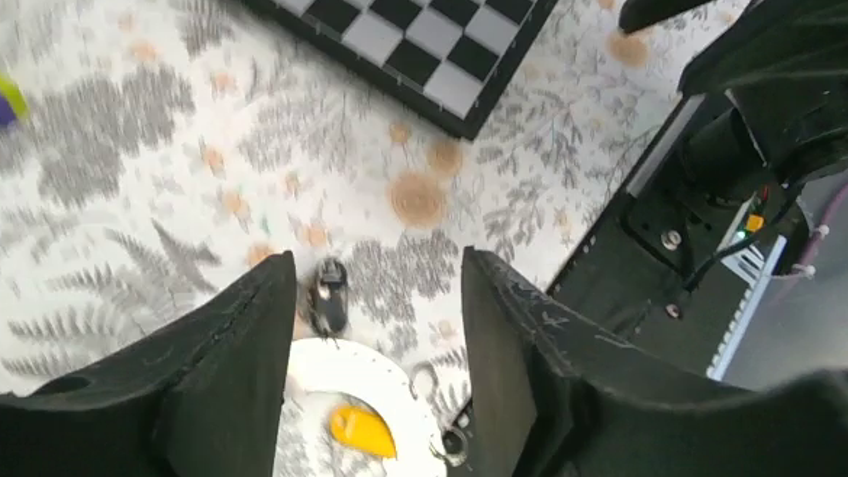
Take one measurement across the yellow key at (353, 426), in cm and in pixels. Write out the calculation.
Actual span ≈ 3.8 cm
Opposite edges: (331, 419), (392, 439)
Span in the image = sqrt((392 - 331)^2 + (439 - 419)^2) = 64 px
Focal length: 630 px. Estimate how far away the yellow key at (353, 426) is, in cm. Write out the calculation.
Distance from the camera = focal length * actual span / span in the image = 630 * 3.8 / 64 = 37.4 cm
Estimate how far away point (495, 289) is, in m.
0.110
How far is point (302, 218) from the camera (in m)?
0.415
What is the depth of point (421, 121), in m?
0.470
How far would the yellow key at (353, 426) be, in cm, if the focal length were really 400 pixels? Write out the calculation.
Distance from the camera = focal length * actual span / span in the image = 400 * 3.8 / 64 = 23.8 cm
